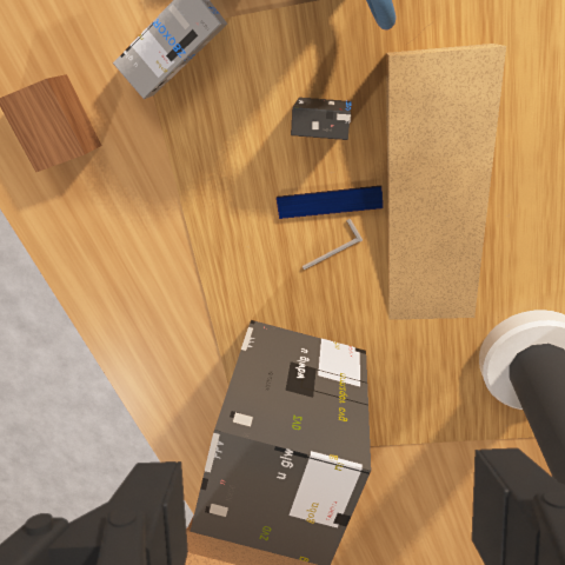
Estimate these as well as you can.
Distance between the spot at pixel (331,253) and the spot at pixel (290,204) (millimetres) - 53 millimeters
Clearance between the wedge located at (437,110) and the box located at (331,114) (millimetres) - 25 millimeters
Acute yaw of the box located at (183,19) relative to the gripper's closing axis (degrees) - 38°
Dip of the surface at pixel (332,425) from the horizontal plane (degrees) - 90°
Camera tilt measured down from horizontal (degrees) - 63°
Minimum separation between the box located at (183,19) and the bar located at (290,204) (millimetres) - 115 millimeters
